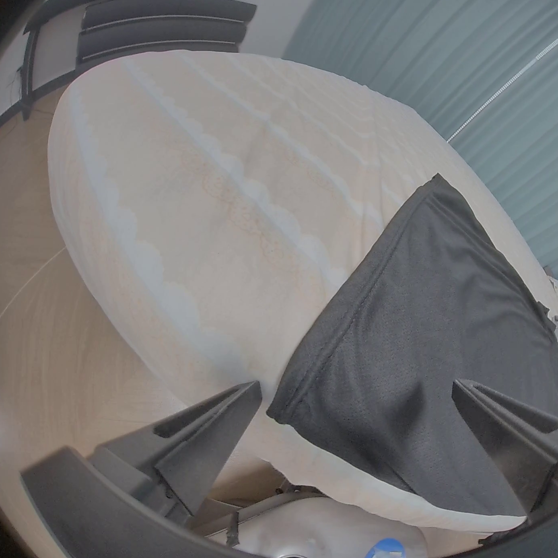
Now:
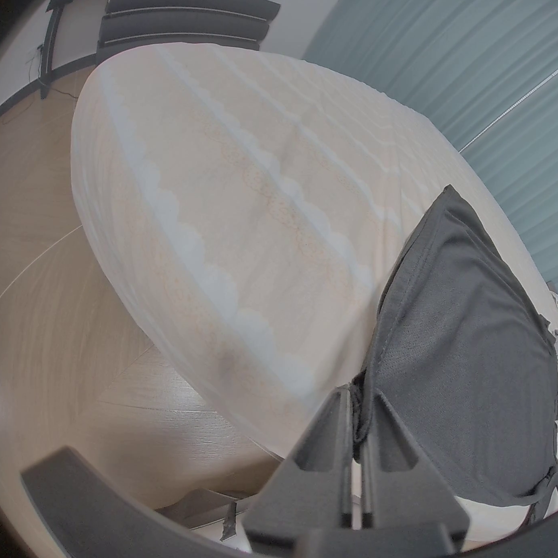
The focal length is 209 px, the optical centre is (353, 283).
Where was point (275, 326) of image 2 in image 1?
[240, 343]
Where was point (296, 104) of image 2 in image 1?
[266, 102]
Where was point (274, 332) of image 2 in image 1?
[239, 349]
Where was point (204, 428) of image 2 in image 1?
hidden
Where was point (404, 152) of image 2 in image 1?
[386, 143]
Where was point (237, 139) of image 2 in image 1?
[199, 145]
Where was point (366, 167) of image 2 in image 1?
[342, 161]
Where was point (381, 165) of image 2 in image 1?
[360, 158]
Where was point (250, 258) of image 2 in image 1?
[210, 272]
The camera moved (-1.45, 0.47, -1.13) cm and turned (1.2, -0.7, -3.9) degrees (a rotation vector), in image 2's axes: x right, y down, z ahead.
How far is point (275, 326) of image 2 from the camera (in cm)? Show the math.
Match in image 1: (240, 343)
Lens distortion: too large to triangulate
Estimated depth ≈ 9.8 cm
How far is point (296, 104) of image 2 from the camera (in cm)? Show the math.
Match in image 1: (266, 102)
Lens distortion: too large to triangulate
Estimated depth ≈ 19.8 cm
